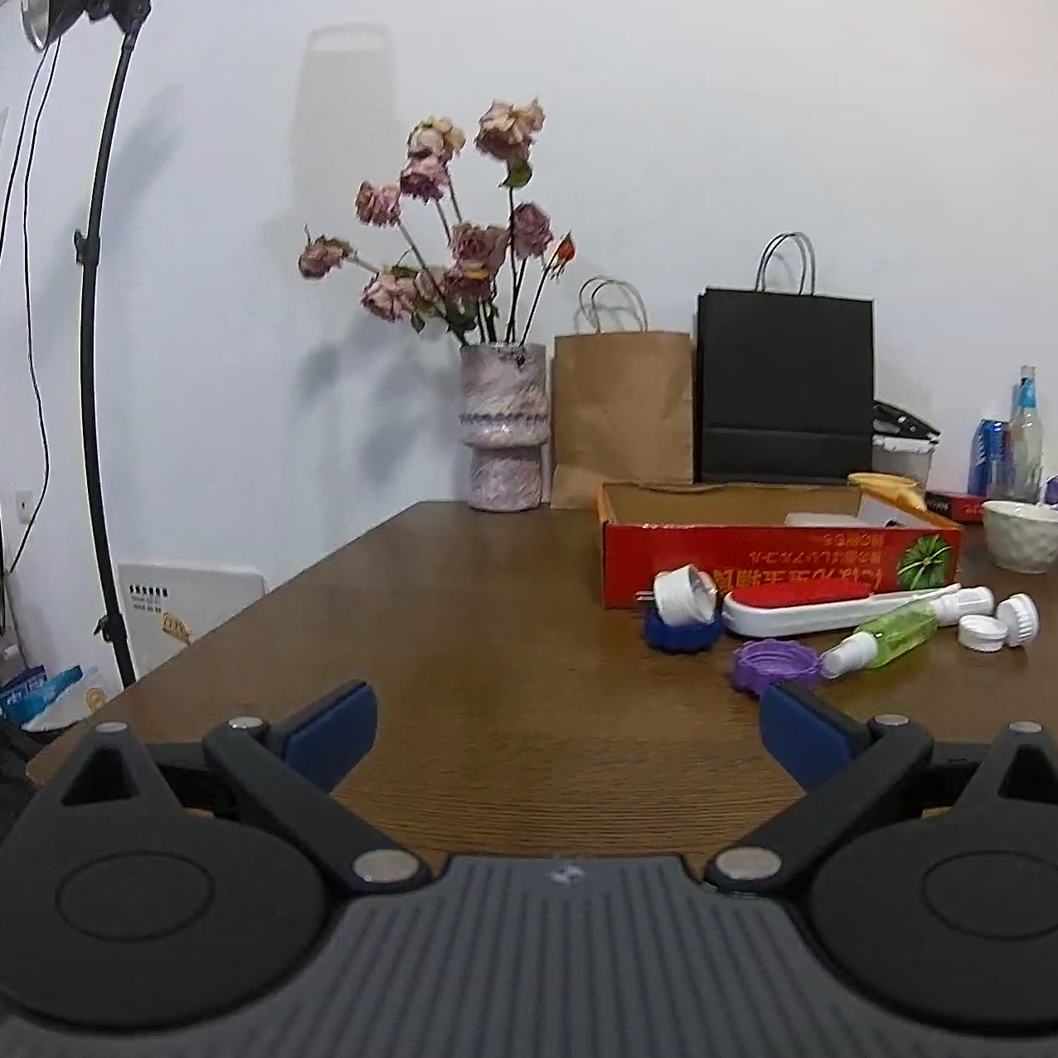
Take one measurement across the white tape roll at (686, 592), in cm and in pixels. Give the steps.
Physical span ≈ 3.8 cm
Edge pixels: (682, 568), (689, 624)
Span in the image = √((689 − 682)² + (624 − 568)²) = 56 px
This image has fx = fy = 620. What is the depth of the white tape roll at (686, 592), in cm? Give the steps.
Distance from the camera = focal length × physical span ÷ span in the image = 620 × 3.8 ÷ 56 = 42.1 cm
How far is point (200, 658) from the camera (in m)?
0.383
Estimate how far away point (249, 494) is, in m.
1.044
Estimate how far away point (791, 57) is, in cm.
76.6
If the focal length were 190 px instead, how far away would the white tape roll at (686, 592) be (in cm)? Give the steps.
Distance from the camera = focal length × physical span ÷ span in the image = 190 × 3.8 ÷ 56 = 12.9 cm
